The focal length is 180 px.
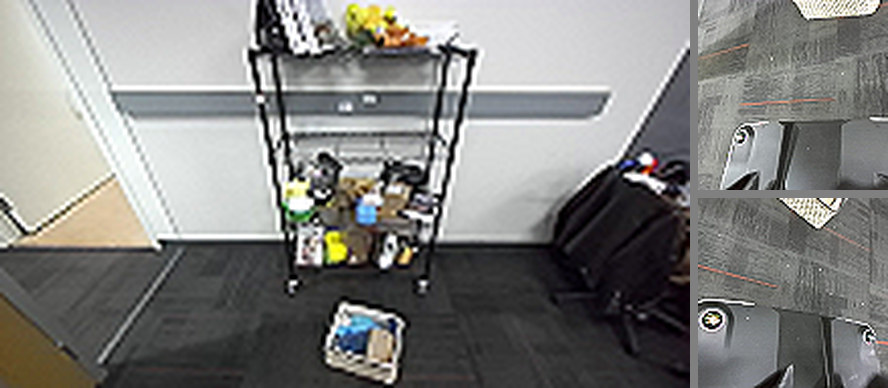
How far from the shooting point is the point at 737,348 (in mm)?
462

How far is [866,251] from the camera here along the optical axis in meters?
1.228

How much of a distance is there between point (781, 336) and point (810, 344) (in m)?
0.104

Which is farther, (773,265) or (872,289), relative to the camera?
(872,289)

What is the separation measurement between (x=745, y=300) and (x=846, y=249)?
0.717m

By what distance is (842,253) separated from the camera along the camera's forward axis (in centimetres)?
111.7

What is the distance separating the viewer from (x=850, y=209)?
124.7cm

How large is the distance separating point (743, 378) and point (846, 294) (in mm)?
784

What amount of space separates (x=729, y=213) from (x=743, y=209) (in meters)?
0.071

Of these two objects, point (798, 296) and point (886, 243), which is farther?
point (886, 243)

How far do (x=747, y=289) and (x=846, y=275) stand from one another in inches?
23.85

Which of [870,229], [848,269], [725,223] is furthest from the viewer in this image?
[870,229]

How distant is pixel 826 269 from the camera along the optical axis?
103.0 centimetres

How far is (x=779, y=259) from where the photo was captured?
90.7cm

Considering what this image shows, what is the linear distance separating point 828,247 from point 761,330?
740 mm

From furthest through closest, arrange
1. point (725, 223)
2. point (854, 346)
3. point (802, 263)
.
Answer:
point (802, 263) → point (725, 223) → point (854, 346)

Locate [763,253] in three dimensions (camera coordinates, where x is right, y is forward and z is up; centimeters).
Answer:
(-13.3, 87.3, 18.3)

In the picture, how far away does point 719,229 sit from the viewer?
80.3 centimetres

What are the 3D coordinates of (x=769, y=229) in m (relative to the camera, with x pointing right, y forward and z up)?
(-0.110, 0.914, 0.311)

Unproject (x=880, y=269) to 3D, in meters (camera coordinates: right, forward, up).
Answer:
(0.641, 1.259, 0.171)

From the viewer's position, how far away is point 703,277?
2.414ft

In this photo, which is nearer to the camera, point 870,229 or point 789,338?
point 789,338

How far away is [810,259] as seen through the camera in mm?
993
